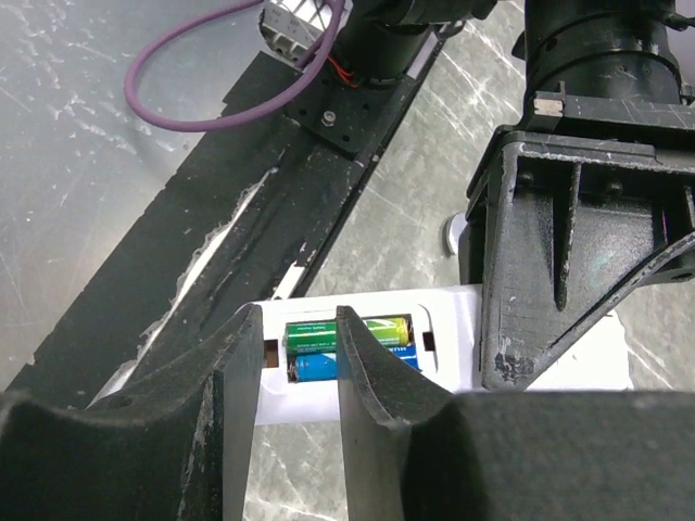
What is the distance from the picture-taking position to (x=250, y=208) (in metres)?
0.342

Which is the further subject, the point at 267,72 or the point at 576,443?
the point at 267,72

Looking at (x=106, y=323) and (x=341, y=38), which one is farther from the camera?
(x=341, y=38)

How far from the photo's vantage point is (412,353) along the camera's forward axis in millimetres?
165

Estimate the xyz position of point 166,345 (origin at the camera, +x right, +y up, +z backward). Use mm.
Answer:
(-115, -54, -291)

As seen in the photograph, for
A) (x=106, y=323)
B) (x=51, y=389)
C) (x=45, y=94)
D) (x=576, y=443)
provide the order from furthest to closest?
(x=45, y=94)
(x=106, y=323)
(x=51, y=389)
(x=576, y=443)

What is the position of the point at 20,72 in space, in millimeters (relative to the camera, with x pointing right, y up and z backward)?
(-237, 137, -322)

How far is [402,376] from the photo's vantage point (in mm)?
90

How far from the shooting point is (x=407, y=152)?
409mm

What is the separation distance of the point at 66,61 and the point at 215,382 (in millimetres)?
357

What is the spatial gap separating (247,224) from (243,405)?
0.792 ft

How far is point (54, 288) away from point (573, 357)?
28.5 centimetres

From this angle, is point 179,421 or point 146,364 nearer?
point 179,421

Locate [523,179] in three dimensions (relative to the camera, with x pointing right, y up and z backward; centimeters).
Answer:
(6.1, 2.8, -16.9)

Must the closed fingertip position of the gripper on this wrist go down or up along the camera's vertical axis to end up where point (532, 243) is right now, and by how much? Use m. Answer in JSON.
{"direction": "up", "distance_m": 0.024}

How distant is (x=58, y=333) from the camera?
0.894 feet

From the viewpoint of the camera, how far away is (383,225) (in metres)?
0.376

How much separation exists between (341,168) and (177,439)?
1.097 ft

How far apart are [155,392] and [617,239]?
15.6cm

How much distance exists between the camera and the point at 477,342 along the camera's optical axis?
0.165 metres

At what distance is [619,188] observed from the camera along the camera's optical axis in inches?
6.62

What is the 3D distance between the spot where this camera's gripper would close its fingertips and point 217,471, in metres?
0.069

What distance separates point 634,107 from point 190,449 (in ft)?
0.583

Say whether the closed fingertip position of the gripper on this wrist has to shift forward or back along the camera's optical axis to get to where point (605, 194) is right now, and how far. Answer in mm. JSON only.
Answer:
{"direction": "forward", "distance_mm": 23}

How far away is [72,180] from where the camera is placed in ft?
1.008

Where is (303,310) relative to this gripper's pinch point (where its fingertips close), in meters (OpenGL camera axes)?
(0.000, 0.000, -0.024)

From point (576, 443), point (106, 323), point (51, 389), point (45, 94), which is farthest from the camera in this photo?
point (45, 94)
